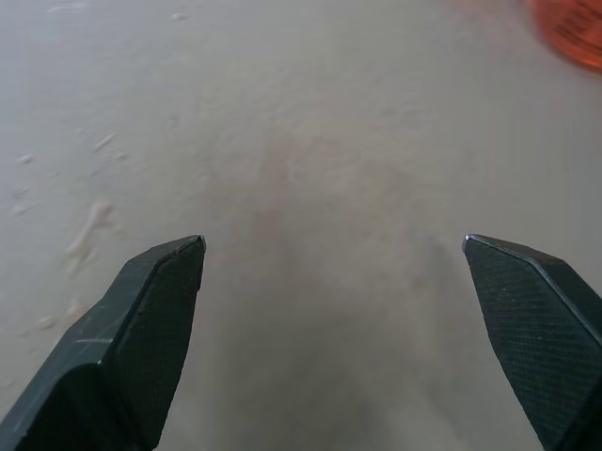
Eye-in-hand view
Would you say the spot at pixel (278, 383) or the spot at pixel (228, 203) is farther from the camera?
spot at pixel (228, 203)
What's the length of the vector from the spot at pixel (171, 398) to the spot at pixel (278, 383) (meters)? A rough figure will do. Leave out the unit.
0.03
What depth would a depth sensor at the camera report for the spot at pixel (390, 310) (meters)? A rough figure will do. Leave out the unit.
0.11
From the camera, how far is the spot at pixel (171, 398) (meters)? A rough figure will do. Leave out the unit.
0.07
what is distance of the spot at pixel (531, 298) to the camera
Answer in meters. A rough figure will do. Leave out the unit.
0.07
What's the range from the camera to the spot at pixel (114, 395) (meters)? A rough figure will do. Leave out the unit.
0.06
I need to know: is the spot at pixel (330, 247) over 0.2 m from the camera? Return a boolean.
False
